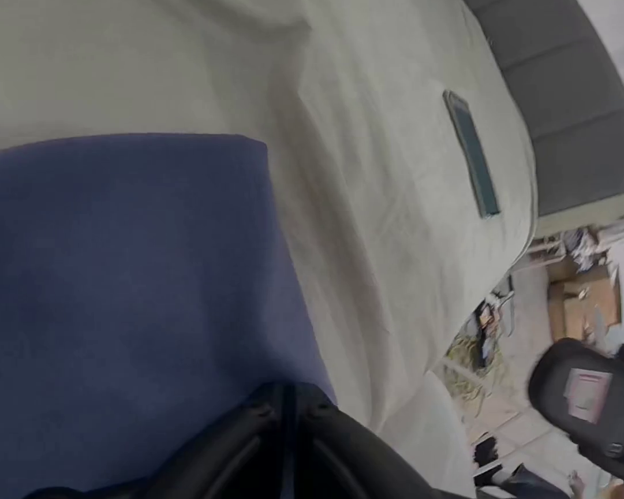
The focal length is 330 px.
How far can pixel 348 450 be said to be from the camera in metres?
0.068

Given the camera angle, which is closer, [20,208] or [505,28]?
[20,208]

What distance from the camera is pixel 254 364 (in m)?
0.101

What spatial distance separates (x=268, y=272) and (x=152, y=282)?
40 mm

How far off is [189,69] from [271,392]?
0.432 ft

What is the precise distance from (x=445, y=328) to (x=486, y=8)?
0.740m

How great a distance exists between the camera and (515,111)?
1.822ft

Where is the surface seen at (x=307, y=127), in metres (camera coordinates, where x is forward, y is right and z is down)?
(0.151, -0.002, -0.059)

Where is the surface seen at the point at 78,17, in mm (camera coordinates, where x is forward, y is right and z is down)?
(87, -92, -94)

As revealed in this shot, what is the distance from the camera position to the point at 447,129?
0.331m

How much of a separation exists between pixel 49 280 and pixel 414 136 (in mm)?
269

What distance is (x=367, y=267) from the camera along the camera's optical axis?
15.7 cm

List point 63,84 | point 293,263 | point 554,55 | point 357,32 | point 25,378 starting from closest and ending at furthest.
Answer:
point 25,378 → point 63,84 → point 293,263 → point 357,32 → point 554,55

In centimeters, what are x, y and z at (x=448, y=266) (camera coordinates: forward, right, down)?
(25.6, 11.3, 1.4)

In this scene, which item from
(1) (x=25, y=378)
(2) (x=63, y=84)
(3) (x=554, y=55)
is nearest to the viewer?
(1) (x=25, y=378)

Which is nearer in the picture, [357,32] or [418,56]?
[357,32]

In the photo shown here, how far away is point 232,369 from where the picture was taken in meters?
0.098

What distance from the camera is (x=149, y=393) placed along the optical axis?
0.081 metres

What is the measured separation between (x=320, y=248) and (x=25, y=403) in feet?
0.418

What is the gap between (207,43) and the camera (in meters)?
0.129

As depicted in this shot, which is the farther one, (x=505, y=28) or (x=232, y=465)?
(x=505, y=28)

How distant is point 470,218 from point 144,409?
0.340 m

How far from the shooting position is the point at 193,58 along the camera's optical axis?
0.123 meters
